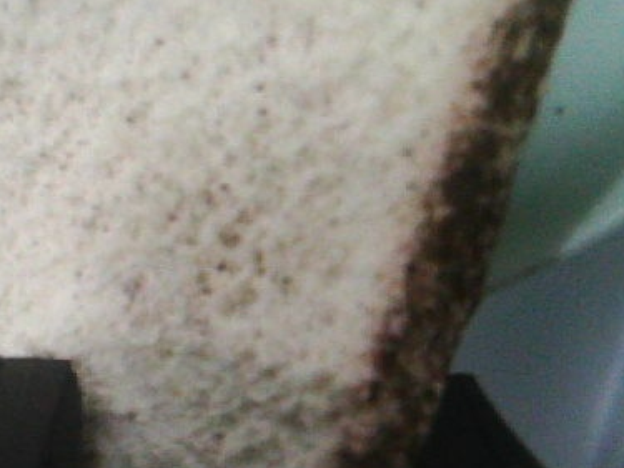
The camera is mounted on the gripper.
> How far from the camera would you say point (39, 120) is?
~11.9 centimetres
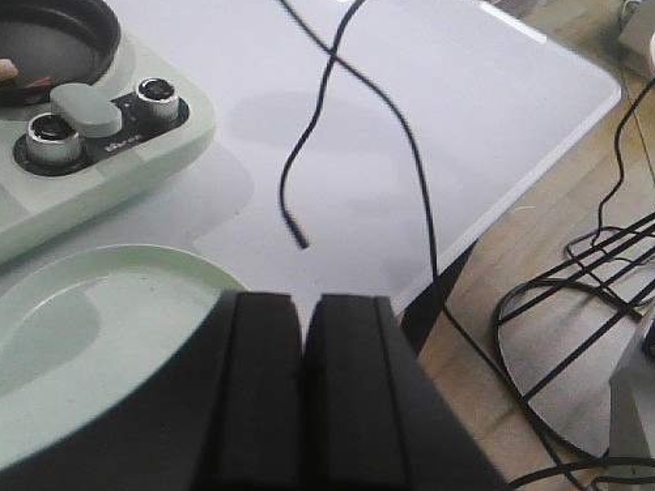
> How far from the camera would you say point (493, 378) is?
~146.6 centimetres
